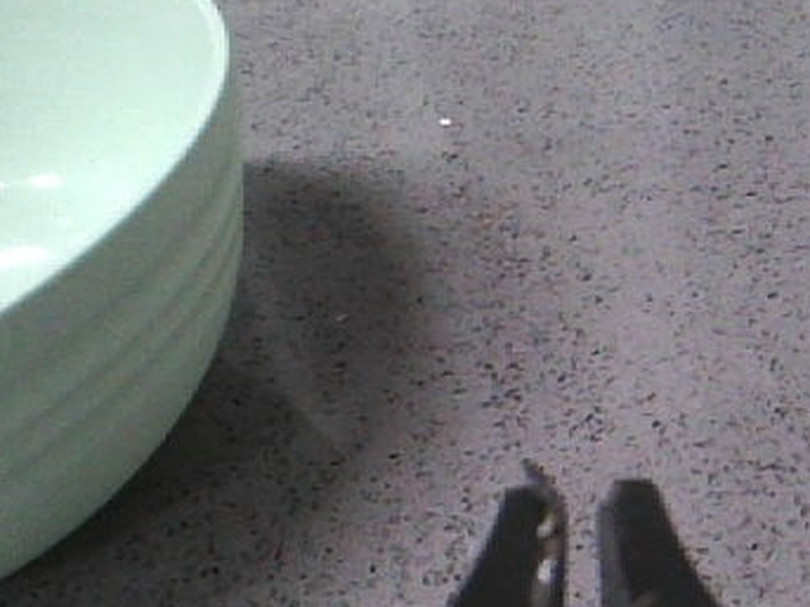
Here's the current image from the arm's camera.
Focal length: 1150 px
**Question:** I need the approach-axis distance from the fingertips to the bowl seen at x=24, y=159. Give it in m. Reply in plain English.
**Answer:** 0.228 m along the approach axis.

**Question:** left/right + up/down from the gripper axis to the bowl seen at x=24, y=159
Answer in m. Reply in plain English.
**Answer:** The gripper should go 0.154 m left and 0.022 m down.

